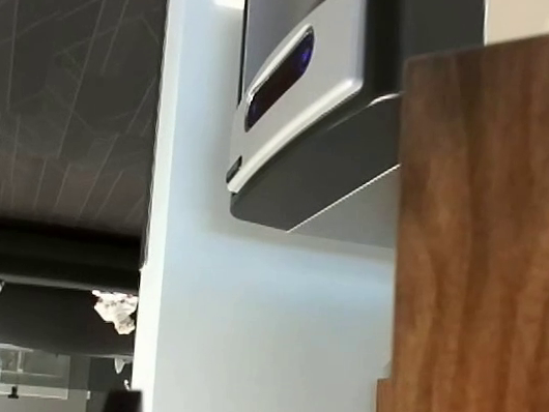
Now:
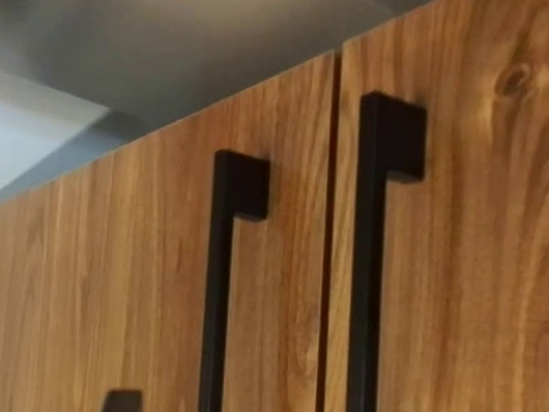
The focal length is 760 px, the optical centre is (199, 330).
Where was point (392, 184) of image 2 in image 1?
out of view
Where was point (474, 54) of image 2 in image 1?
out of view
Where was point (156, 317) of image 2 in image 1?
out of view
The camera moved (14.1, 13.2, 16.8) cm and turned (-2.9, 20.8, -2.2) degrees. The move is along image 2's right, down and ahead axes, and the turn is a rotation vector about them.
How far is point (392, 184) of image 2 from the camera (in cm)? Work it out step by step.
Same point in image 1: out of view, so can't triangulate
Depth: about 35.8 cm
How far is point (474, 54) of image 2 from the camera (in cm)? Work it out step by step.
Same point in image 1: out of view, so can't triangulate
Depth: about 33.0 cm
